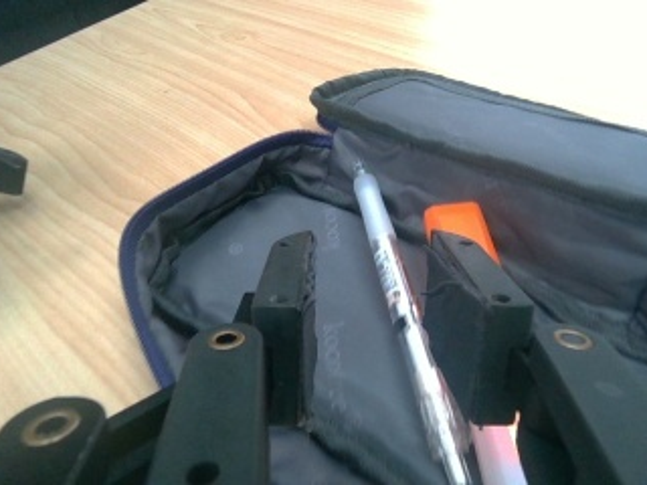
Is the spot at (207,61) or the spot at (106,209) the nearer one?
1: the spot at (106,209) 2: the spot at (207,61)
1
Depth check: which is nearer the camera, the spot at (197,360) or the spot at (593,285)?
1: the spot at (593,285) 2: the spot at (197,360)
2
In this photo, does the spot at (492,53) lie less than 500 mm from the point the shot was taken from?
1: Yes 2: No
1
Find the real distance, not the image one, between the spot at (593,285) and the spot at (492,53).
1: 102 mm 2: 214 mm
2
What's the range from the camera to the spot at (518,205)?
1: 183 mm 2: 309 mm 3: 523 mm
1
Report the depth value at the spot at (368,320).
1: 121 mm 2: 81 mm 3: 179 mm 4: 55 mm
3
